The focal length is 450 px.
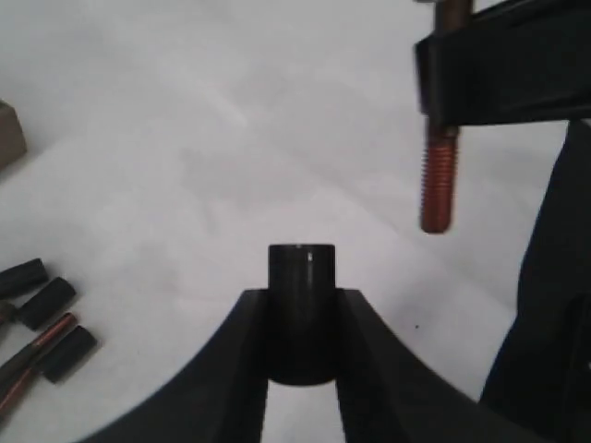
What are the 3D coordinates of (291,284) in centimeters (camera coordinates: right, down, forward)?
(-0.1, 2.0, 10.9)

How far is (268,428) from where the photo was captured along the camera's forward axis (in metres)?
0.299

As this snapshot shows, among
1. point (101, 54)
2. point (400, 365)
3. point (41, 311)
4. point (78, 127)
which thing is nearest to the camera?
point (400, 365)

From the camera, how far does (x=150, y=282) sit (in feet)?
1.066

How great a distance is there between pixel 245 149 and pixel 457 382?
26.0cm

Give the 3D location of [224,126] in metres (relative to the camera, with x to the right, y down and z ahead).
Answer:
(-0.066, -0.069, 0.419)

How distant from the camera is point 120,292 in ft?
1.037

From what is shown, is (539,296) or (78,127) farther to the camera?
(539,296)

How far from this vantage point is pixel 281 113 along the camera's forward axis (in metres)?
0.448

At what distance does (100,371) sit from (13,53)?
282 mm

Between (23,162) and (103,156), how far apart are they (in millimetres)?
55

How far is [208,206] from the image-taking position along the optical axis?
371 millimetres

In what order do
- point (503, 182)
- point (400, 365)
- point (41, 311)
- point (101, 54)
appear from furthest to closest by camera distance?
point (503, 182), point (101, 54), point (41, 311), point (400, 365)

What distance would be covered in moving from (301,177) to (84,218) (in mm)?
181

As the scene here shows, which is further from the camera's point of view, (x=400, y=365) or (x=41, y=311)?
(x=41, y=311)

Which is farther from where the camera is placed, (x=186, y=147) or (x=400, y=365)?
(x=186, y=147)

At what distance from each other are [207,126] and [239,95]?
0.177 ft

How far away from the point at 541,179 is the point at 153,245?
1.385 ft

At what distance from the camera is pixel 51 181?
1.128 feet

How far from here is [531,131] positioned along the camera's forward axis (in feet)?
1.823

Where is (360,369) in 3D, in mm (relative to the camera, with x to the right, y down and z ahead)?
(12, 31, 85)

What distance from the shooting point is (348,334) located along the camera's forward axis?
9.6 cm

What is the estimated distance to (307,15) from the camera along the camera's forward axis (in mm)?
542
